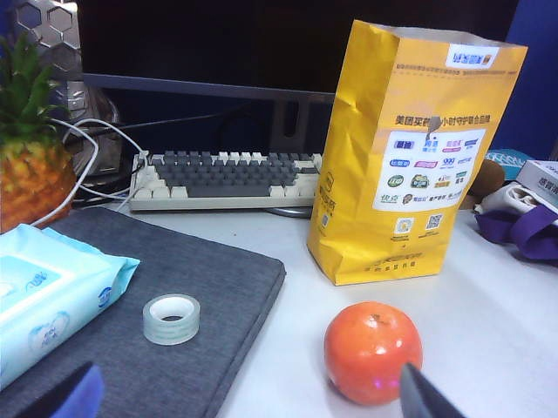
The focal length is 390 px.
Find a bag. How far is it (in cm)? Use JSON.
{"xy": [423, 93], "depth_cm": 35.1}
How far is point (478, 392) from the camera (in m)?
0.349
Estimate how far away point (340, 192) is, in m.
0.427
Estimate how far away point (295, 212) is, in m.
0.603
